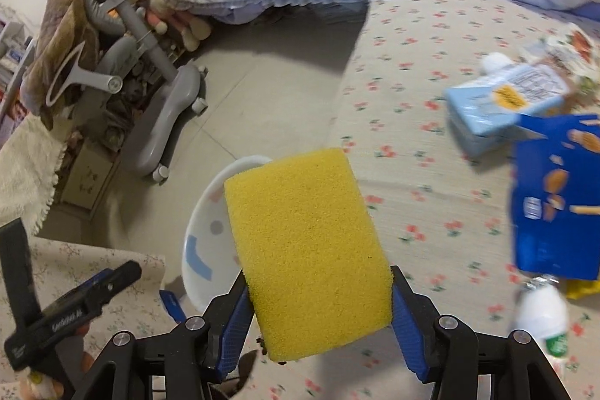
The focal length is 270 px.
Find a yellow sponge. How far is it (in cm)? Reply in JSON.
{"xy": [308, 252], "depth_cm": 10.4}
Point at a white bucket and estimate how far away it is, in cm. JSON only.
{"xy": [207, 220], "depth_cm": 33.9}
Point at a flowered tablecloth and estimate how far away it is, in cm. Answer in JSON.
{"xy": [426, 211], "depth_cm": 18.5}
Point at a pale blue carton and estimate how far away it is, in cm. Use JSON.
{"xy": [501, 102], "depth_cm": 15.2}
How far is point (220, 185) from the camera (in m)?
0.33
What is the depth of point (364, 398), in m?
0.15
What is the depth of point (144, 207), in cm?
94.2
